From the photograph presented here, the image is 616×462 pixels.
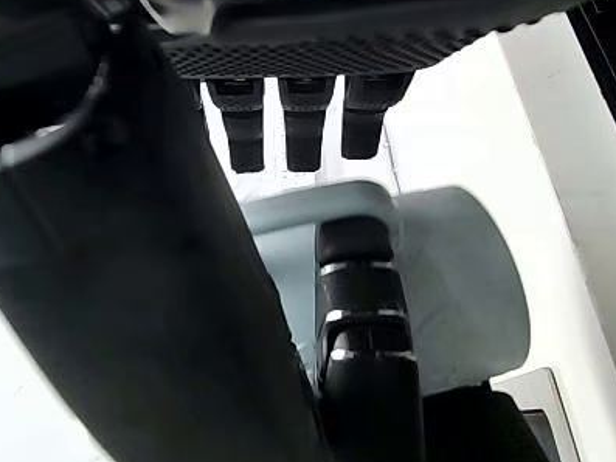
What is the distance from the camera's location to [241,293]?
62mm

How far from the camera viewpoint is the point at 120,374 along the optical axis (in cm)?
6.0

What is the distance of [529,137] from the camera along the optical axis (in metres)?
0.254

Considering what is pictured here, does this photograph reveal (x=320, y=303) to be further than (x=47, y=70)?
Yes

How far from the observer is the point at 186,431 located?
0.068m

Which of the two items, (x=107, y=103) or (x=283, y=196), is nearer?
(x=107, y=103)

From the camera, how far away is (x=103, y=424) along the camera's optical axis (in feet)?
0.209

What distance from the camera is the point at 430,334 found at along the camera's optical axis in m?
0.149

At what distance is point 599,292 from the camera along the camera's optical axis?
21.8 centimetres

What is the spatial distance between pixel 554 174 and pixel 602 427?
119mm

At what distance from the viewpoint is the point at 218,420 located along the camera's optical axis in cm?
6.8

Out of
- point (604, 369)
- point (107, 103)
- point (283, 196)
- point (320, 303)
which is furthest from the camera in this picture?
point (604, 369)

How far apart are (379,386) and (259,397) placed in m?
0.038

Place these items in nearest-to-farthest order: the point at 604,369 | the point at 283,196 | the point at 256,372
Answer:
the point at 256,372 < the point at 283,196 < the point at 604,369

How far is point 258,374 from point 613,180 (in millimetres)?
225

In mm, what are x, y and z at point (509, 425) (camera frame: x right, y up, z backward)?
(59, -58, -147)

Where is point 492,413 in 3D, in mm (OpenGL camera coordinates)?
(54, -54, -147)

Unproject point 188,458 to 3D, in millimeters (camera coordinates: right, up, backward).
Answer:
(-18, -34, -71)

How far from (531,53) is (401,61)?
0.728 ft

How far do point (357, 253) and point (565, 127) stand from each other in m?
0.181

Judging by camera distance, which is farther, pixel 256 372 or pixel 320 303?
pixel 320 303

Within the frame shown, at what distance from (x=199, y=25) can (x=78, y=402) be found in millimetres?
51

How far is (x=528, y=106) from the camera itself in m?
0.254
